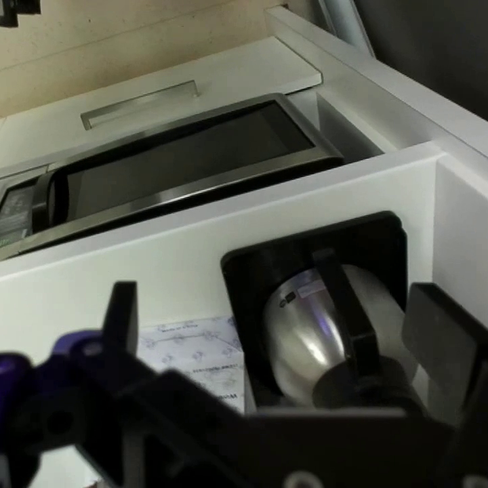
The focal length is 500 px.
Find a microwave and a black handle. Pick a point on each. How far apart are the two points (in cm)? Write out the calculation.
Microwave: pixel (243, 146), depth: about 76.8 cm
Black handle: pixel (51, 200), depth: about 77.9 cm
Gap across the image: about 31.1 cm
Depth gap = 77.9 - 76.8 = 1.1 cm
Straight-line distance = sqrt(gap across the image^2 + depth gap^2) = sqrt(31.1^2 + 1.1^2) = 31.1 cm
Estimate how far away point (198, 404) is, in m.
0.090
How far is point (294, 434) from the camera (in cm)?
9.0
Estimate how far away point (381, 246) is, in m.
0.592
